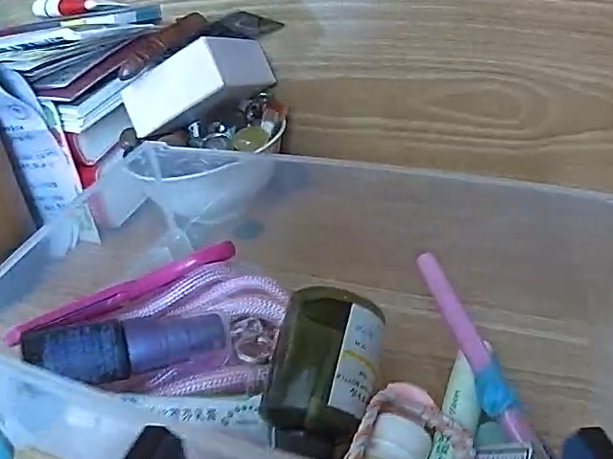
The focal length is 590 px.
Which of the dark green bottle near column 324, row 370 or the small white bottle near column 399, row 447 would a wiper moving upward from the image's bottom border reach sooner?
the small white bottle
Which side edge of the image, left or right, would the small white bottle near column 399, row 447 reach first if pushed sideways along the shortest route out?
right
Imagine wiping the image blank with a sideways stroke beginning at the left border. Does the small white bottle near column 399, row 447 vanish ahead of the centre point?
no
